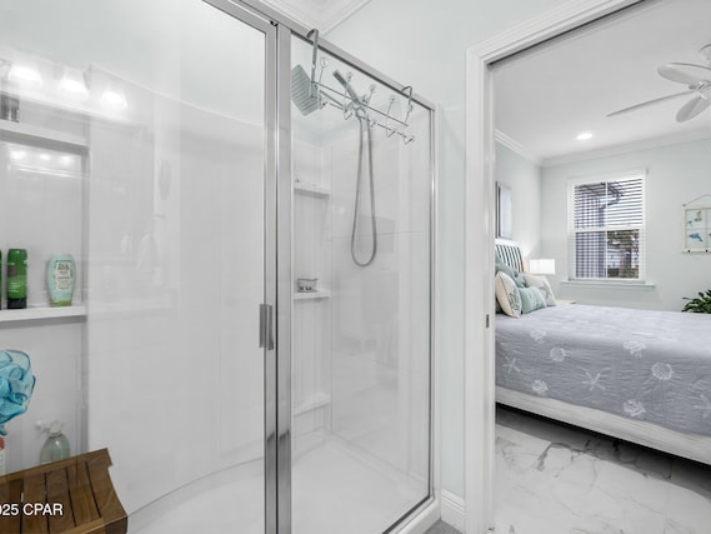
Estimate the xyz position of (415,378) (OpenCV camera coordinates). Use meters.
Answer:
(0.28, 0.51, 1.72)

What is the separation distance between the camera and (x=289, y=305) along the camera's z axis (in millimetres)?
1201

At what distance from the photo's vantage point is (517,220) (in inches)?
194

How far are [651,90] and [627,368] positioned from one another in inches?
103

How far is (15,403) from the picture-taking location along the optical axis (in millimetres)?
902

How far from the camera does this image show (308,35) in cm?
124

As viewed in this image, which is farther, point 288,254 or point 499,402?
point 499,402

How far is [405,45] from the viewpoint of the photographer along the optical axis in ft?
6.40

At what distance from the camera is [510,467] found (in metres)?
2.19

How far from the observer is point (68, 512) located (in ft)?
3.03

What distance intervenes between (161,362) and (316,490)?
69cm

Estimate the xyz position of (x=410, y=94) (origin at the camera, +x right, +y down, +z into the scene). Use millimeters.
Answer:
(244, -756, 1638)

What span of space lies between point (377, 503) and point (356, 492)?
128mm

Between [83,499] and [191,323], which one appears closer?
[83,499]

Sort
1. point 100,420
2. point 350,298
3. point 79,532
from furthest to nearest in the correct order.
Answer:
point 350,298
point 100,420
point 79,532

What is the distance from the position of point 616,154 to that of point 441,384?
15.5 feet

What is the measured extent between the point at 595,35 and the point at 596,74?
60cm

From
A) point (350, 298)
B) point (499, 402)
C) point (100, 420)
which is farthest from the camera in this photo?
point (499, 402)

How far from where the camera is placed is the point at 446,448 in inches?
68.5

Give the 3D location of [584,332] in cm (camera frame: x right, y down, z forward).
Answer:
(158, 45, 253)

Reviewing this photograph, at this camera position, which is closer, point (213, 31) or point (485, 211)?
point (213, 31)

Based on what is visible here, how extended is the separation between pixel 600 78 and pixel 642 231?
2539 millimetres

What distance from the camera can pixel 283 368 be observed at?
1193 millimetres
